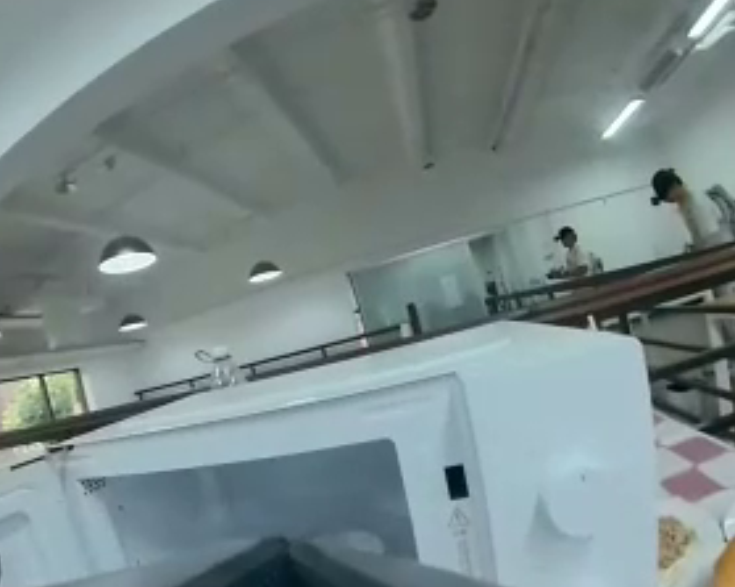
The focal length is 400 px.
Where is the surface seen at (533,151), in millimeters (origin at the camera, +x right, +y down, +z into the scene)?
(1997, -1689, 4629)

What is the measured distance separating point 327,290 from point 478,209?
2007 mm

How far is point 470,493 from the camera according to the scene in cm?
23.4

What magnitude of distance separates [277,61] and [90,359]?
4430mm

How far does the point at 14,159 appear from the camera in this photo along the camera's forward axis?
1314 millimetres

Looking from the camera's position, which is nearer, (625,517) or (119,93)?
(625,517)

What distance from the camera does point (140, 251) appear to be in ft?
9.876

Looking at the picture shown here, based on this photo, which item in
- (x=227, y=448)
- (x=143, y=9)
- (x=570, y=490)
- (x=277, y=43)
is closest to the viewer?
(x=570, y=490)

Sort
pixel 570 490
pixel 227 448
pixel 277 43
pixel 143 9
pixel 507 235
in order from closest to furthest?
pixel 570 490 → pixel 227 448 → pixel 143 9 → pixel 277 43 → pixel 507 235

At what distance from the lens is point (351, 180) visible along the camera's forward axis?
15.863 feet

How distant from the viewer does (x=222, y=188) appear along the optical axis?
4.149 m

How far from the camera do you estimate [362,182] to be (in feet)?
15.831

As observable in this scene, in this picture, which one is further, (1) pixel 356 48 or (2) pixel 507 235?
(2) pixel 507 235

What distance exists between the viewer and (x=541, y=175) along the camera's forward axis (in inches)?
181.24

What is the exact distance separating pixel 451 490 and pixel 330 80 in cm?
362.4

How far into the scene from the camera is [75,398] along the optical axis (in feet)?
13.710

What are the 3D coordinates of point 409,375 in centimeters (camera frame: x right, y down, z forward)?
(2.7, 5.0, 24.5)

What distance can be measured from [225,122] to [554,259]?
375.6cm

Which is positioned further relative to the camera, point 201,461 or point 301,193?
point 301,193

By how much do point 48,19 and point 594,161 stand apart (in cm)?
523.0

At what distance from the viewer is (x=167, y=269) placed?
491.9cm

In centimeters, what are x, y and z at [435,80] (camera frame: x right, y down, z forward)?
(68.8, -198.7, 358.0)

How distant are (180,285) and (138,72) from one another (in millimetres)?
3985
